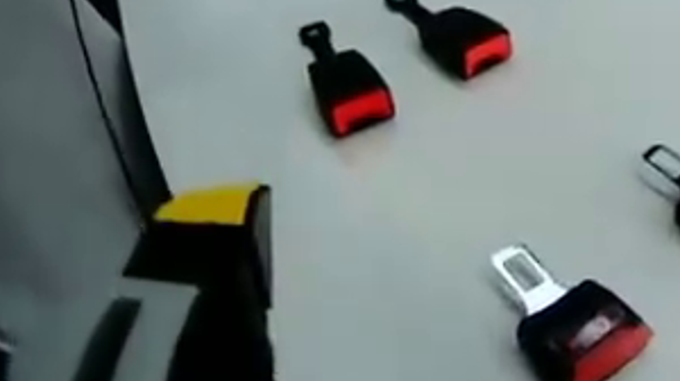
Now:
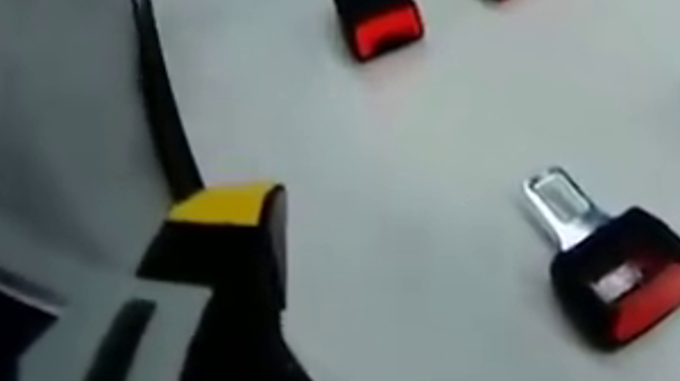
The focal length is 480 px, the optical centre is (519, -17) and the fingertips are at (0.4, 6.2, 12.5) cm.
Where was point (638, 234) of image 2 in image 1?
[591, 303]
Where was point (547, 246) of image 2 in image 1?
[514, 312]
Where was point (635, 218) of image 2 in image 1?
[589, 289]
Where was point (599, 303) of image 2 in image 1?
[558, 361]
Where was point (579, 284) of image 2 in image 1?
[541, 345]
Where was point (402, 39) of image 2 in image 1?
[375, 118]
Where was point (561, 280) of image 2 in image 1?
[525, 341]
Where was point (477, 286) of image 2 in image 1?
[449, 347]
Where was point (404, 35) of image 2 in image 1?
[377, 115]
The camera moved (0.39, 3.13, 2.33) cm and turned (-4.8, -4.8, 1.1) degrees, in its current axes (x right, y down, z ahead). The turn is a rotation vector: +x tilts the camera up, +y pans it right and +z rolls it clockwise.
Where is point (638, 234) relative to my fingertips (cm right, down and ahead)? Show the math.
Same point in image 1: (591, 303)
Lens distortion: too large to triangulate
Depth ~ 16.1 cm
Right of the camera ~ 4.5 cm
Down from the camera ~ 9.6 cm
From the fingertips = (right, down, depth) - fingertips = (4.5, 9.6, 16.1) - (0.4, 6.2, 12.5) = (4.1, 3.4, 3.6) cm
Would closing now pinch that exact spot? no
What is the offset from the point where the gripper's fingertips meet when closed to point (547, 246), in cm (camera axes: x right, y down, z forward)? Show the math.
Same point in image 1: (514, 312)
Lens distortion: too large to triangulate
Depth ~ 19.2 cm
Right of the camera ~ 1.2 cm
Down from the camera ~ 11.7 cm
From the fingertips = (right, down, depth) - fingertips = (1.2, 11.7, 19.2) - (0.4, 6.2, 12.5) = (0.8, 5.5, 6.7) cm
Would closing now pinch that exact spot? no
